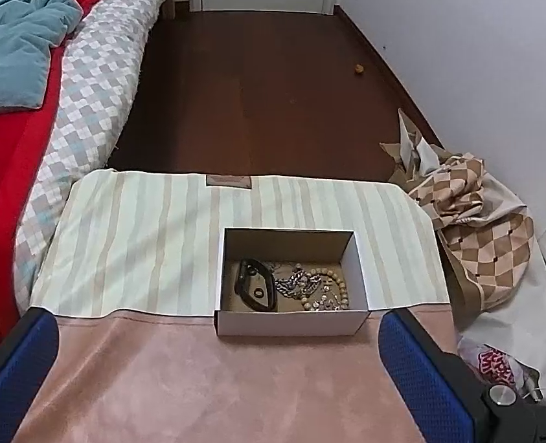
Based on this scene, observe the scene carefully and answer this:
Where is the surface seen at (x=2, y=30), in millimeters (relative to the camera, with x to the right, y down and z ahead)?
(-616, -444, 681)

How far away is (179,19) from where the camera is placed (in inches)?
83.53

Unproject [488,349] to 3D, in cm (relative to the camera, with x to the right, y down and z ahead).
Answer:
(51.8, 30.5, 80.7)

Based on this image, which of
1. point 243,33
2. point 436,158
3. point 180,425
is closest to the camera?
point 180,425

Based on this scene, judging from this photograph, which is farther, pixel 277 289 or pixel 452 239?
pixel 452 239

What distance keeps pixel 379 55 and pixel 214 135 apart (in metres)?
1.032

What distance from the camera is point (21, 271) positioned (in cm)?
48.2

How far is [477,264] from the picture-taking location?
0.898m

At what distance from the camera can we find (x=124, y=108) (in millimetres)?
801

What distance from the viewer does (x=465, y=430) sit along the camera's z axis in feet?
0.232

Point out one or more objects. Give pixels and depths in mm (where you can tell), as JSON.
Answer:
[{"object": "small open white cardboard box", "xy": [291, 319], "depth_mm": 447}, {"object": "tangled silvery chain", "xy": [294, 283]}, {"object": "black loop-shaped band", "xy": [253, 281]}]

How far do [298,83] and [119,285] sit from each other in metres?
1.474

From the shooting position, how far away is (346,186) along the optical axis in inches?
26.49

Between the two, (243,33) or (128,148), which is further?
(243,33)

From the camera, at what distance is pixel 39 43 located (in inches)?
27.99

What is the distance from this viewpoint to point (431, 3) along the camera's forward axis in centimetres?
130.3

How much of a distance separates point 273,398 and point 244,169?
978 mm

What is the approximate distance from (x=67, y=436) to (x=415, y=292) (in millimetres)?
496
